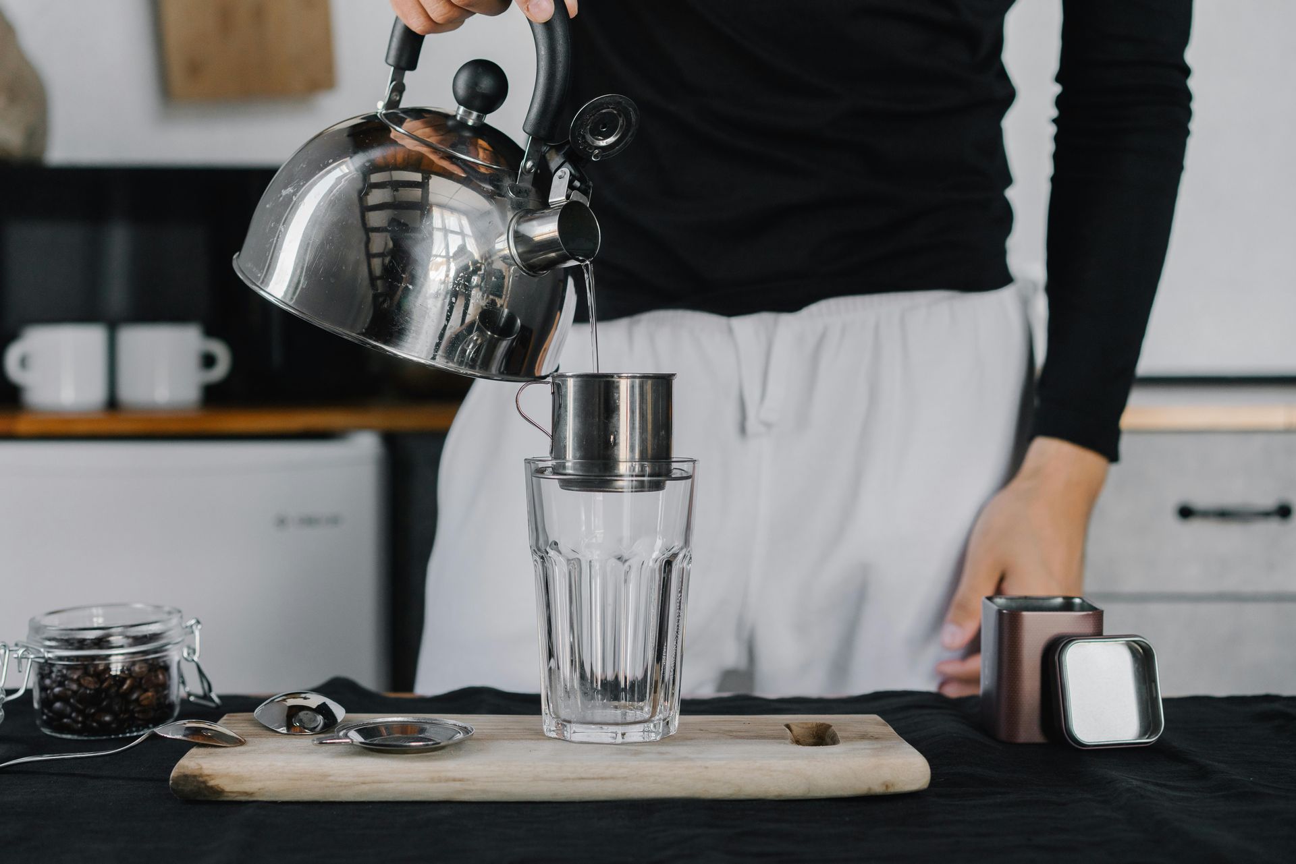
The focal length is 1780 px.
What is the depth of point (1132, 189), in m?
1.185
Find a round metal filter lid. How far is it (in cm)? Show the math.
Pixel: (399, 734)
Endpoints: (315, 738), (472, 732)
Size in the image = √((472 - 315)² + (738 - 732)²) = 157 px
Physical size ≈ 7.6 cm
Distance from the camera = focal length · physical size / size in the image = 1780 · 7.6 / 157 = 86.2 cm
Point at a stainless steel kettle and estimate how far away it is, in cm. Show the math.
Pixel: (443, 220)
Endpoints: (268, 298), (638, 123)
Size in the image = √((638 - 268)² + (298 - 123)²) = 409 px
Physical size ≈ 19.2 cm
Distance from the camera = focal length · physical size / size in the image = 1780 · 19.2 / 409 = 83.6 cm
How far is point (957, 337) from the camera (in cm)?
118.3
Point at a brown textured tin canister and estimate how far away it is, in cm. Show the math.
Pixel: (1024, 658)
Endpoints: (995, 736), (1047, 597)
Size in the image = √((1047 - 995)² + (736 - 597)²) = 148 px
Physical size ≈ 7.7 cm
Distance from the camera = focal length · physical size / size in the image = 1780 · 7.7 / 148 = 92.6 cm
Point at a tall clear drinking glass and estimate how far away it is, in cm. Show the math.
Pixel: (609, 596)
Endpoints: (604, 464), (612, 741)
Size in the image = √((612 - 604)² + (741 - 464)²) = 277 px
Physical size ≈ 14.0 cm
Distance from the camera = focal length · physical size / size in the image = 1780 · 14.0 / 277 = 90.0 cm
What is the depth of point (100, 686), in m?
0.911
